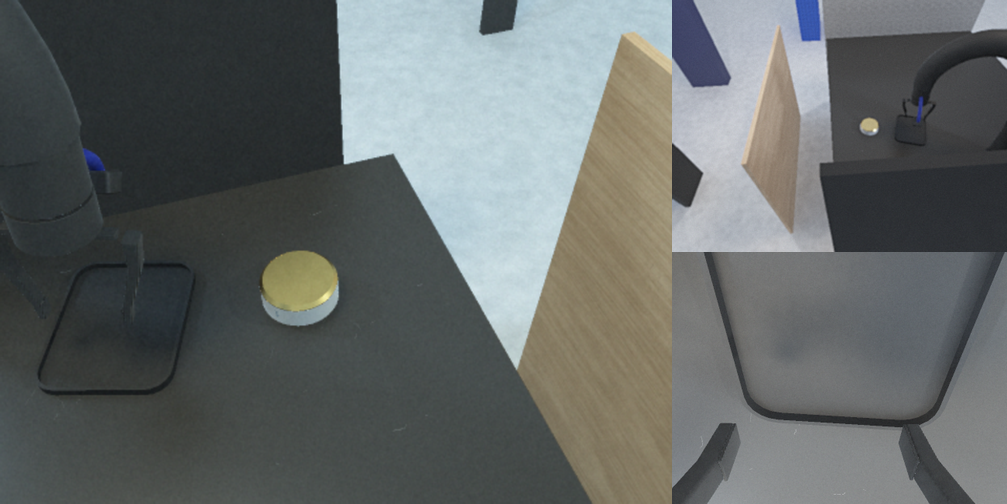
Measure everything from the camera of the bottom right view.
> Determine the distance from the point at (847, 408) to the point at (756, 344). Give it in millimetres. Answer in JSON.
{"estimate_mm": 80}
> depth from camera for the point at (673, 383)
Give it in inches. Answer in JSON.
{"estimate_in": 7}
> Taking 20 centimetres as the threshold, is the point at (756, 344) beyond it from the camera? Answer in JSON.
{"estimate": false}
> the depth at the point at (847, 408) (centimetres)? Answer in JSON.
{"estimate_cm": 19}
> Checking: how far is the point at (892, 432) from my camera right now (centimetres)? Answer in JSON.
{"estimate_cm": 21}
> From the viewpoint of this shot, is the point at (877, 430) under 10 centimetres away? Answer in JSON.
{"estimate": false}
